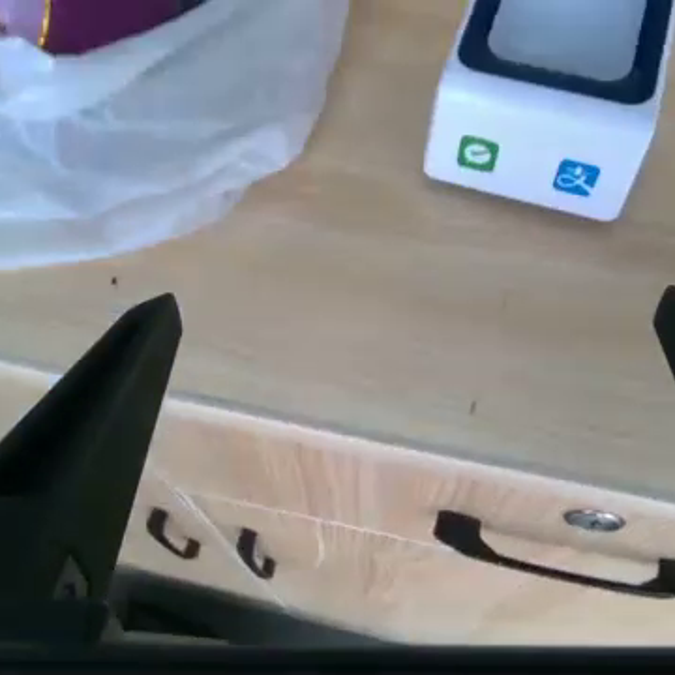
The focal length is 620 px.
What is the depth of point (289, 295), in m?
0.275
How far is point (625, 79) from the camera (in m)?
0.270
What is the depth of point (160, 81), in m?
0.240
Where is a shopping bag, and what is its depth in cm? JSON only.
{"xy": [60, 130], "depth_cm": 24.0}
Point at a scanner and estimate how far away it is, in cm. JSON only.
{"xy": [548, 104], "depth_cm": 26.5}
